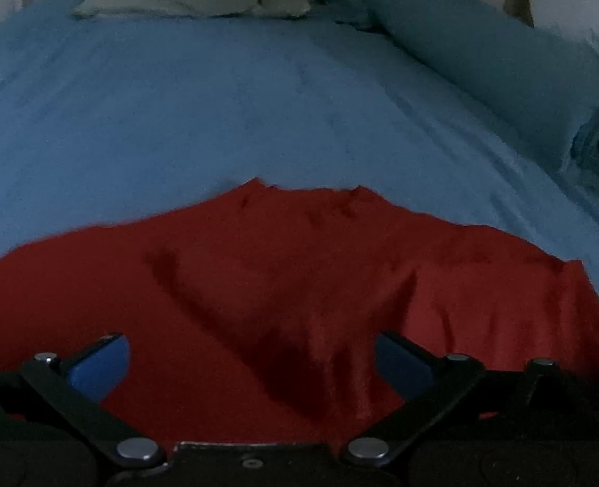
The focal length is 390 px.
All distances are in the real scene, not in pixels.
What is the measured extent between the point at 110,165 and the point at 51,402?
0.316 meters

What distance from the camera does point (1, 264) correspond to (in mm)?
217

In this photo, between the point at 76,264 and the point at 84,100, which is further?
the point at 84,100

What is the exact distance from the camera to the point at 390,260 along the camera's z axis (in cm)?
29.8

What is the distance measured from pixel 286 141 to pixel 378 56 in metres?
0.527

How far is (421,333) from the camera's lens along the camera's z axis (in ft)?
0.815

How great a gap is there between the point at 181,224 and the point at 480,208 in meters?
0.314

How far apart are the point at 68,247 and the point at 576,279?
470 millimetres

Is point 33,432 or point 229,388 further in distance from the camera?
point 229,388

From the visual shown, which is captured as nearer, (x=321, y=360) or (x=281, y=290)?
(x=321, y=360)

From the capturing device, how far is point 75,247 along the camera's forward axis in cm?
24.6

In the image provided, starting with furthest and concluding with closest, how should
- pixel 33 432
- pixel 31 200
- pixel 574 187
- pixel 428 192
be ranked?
pixel 574 187, pixel 428 192, pixel 31 200, pixel 33 432

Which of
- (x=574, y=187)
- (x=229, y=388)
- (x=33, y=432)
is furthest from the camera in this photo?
(x=574, y=187)

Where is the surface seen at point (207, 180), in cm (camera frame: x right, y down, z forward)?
(-8.3, -5.8, 33.8)

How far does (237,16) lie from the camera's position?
2.981 ft

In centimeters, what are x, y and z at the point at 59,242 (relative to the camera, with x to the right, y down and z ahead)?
(-17.9, 0.0, 24.6)

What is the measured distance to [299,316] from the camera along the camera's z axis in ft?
0.796

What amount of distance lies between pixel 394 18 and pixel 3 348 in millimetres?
1060

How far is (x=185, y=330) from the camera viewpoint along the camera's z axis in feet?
0.716

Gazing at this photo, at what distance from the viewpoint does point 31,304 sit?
0.201 metres

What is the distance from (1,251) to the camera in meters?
0.228

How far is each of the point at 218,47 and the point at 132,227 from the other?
0.539m

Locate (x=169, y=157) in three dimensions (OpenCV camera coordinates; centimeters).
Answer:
(-12.7, -8.5, 35.5)
